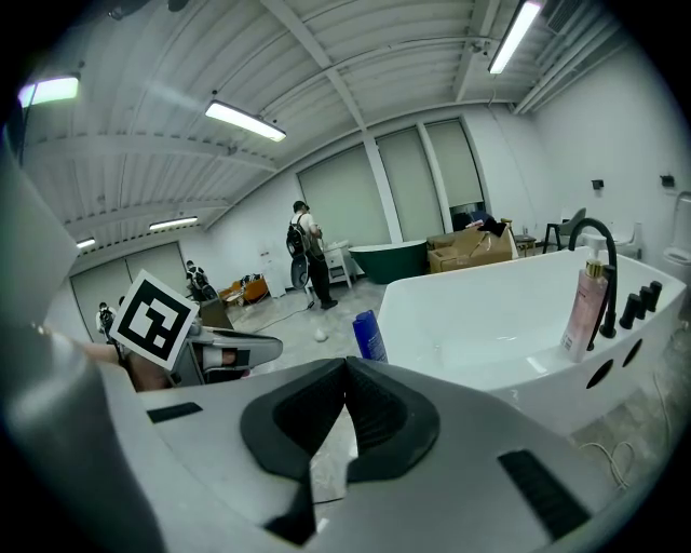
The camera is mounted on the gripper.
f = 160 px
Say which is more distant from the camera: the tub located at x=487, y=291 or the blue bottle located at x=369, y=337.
tub

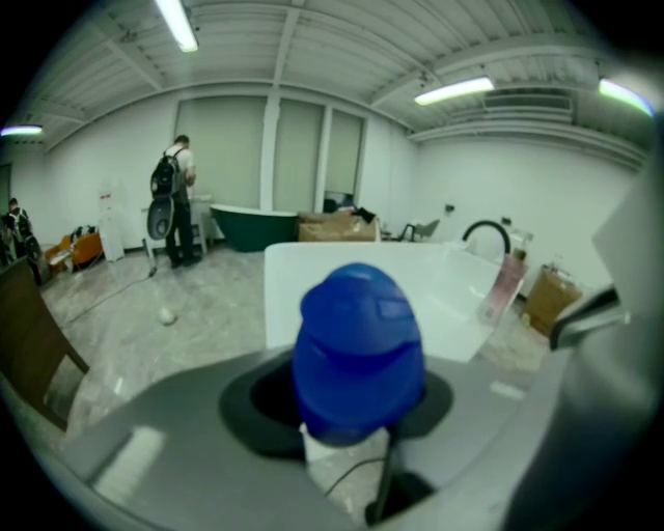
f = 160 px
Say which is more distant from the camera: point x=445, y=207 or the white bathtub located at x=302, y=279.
point x=445, y=207

